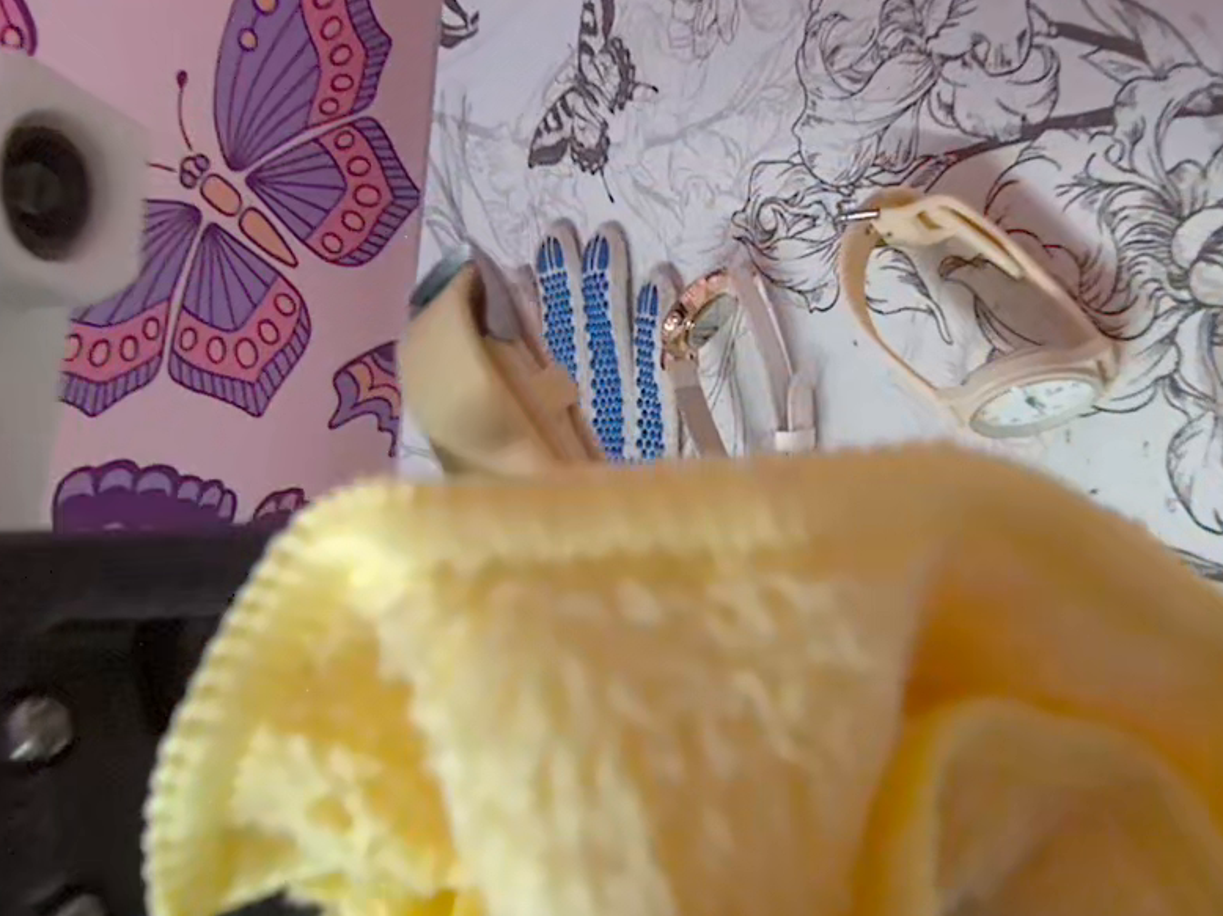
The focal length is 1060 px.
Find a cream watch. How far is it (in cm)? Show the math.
Location: (1046, 382)
Opposite edges: (866, 208), (1067, 422)
Span in the image = sqrt((1067 - 866)^2 + (422 - 208)^2) = 294 px
True span: about 7.0 cm
Depth = focal length * true span / span in the image = 1060 * 7.0 / 294 = 25.2 cm
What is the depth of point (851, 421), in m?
0.31
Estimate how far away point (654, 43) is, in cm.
38.7
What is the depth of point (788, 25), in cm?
33.2
